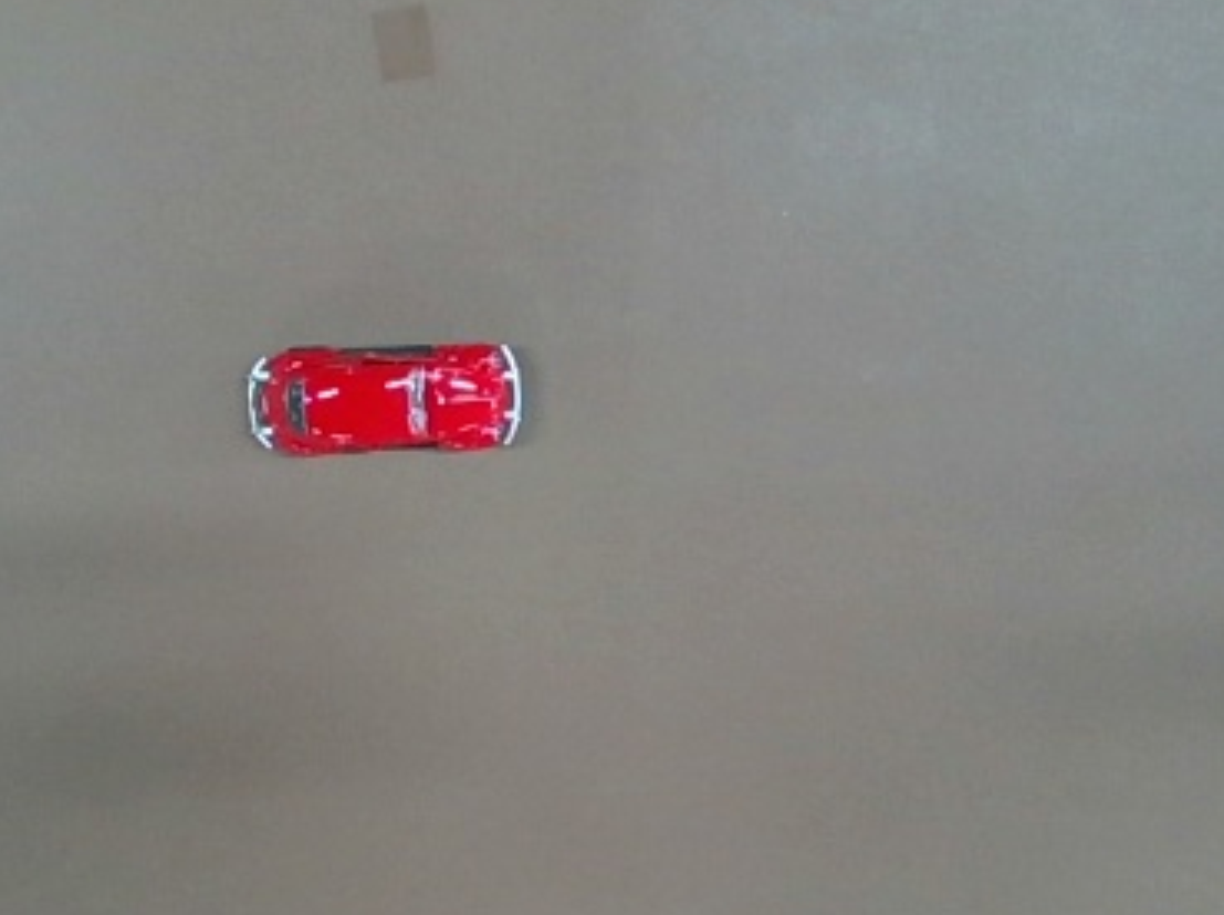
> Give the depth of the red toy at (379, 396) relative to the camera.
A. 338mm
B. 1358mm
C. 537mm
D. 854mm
C
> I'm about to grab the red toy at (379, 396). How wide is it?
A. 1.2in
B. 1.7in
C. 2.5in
B
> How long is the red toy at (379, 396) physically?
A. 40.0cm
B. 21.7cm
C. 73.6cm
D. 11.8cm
D
